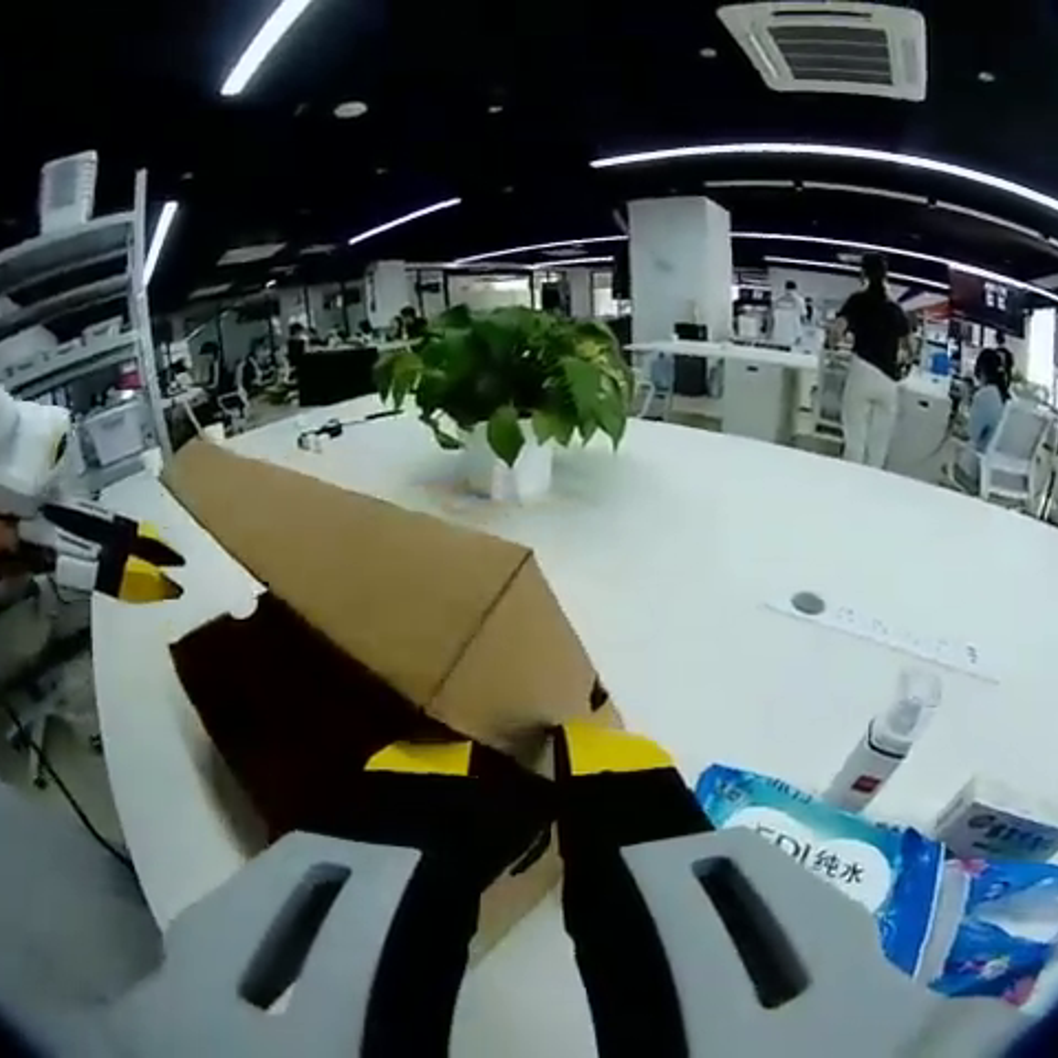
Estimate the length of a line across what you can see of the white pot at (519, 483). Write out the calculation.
Physical size ≈ 13.5 cm
Edges: (463, 461), (552, 461)
Apparent size = 552 - 463 = 89 px
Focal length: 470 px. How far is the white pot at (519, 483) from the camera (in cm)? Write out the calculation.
Distance from the camera = focal length × physical size / apparent size = 470 × 13.5 / 89 = 71.3 cm
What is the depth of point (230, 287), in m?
4.887
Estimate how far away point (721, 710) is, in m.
0.311
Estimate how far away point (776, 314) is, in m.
4.278
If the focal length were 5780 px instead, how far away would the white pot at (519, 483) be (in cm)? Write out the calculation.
Distance from the camera = focal length × physical size / apparent size = 5780 × 13.5 / 89 = 876.7 cm
